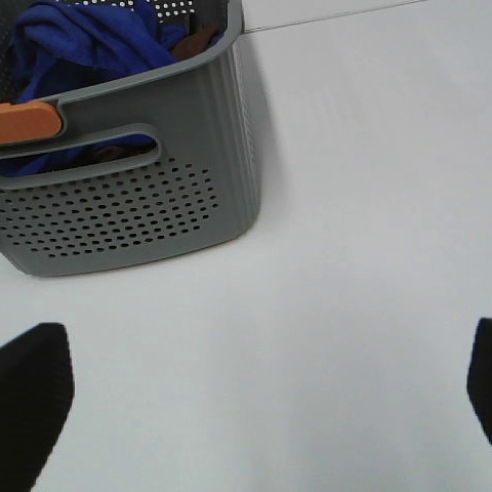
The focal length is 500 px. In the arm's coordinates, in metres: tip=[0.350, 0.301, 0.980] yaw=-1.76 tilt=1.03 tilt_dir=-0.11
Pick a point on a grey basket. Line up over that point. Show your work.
Grey basket: pixel (120, 205)
Where the gripper would land: below the picture
Error right in the picture ~ -0.133 m
Error up in the picture ~ 0.201 m
Picture right, in the arm's axes = (cos(yaw), sin(yaw)) = (cos(-1.76), sin(-1.76)) = (-0.188, -0.982)
Picture up, in the arm's axes = (-sin(yaw), cos(yaw)) = (0.982, -0.188)
Move = error right * picture right + error up * picture up = -0.133 * (-0.188, -0.982) + 0.201 * (0.982, -0.188) = (0.222, 0.093) m
New position = tip + move = (0.350, 0.301) + (0.222, 0.093) = (0.572, 0.394) m
Distance to move = sqrt(0.222**2 + 0.093**2) = 0.241 m
Already lined up (within 0.02 m)? 0.241 >= 0.02, so no
